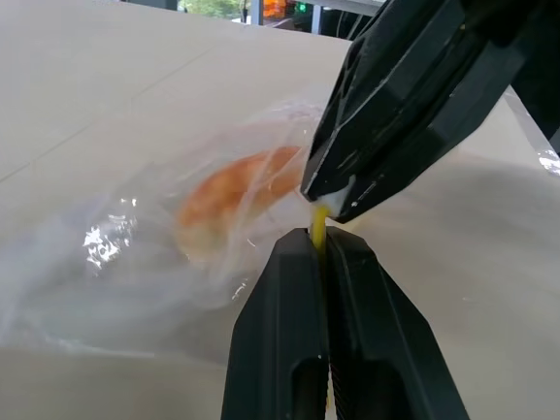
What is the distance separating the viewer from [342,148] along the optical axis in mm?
79

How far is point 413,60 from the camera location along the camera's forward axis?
0.07m

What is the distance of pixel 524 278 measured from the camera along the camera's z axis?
21.1 cm

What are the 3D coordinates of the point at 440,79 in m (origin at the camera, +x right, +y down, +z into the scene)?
(0.033, -0.027, 0.079)

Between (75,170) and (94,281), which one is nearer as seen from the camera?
(94,281)

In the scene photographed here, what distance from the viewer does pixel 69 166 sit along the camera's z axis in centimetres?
23.5

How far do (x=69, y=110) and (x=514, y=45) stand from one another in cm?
30.3

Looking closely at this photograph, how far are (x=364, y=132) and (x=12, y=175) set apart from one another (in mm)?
228

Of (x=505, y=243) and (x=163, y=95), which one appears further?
(x=163, y=95)

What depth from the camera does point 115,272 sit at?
0.17 m

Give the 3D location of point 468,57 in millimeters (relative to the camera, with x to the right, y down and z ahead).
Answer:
(40, -33, 81)

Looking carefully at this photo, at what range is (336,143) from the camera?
7.8 centimetres

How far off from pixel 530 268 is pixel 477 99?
17.8cm

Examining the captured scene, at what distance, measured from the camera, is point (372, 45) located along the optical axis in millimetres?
76

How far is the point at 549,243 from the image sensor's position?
23.9 centimetres

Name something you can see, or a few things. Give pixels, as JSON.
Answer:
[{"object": "clear plastic bag", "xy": [115, 267]}]

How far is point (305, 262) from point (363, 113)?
3.1cm

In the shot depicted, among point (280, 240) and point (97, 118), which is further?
point (97, 118)
